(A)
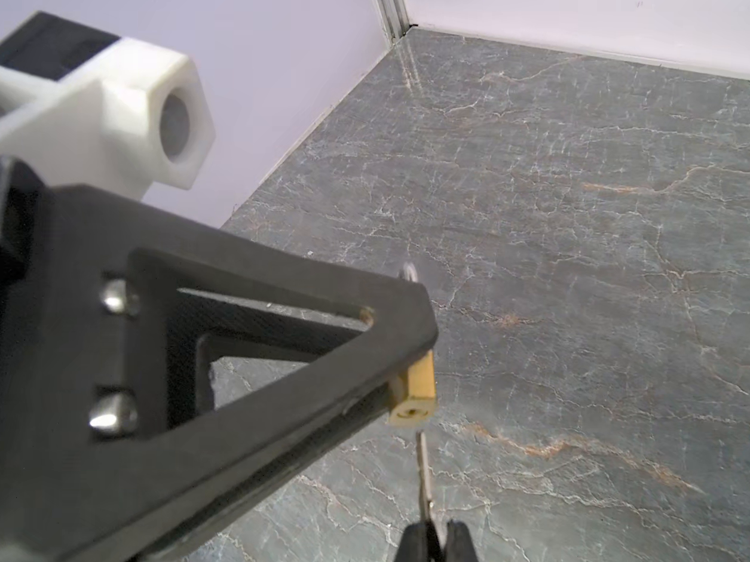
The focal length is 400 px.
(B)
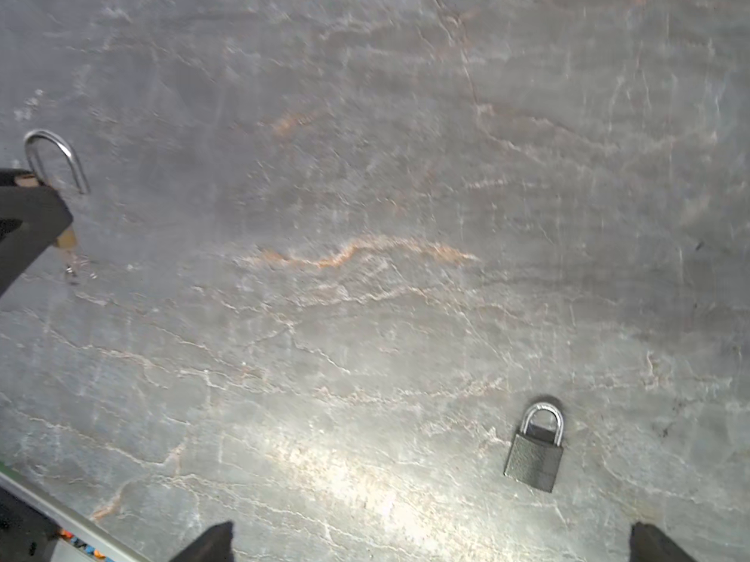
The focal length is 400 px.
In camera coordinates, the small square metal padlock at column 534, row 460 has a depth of 0.26 m.
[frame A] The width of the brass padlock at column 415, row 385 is 0.01 m.
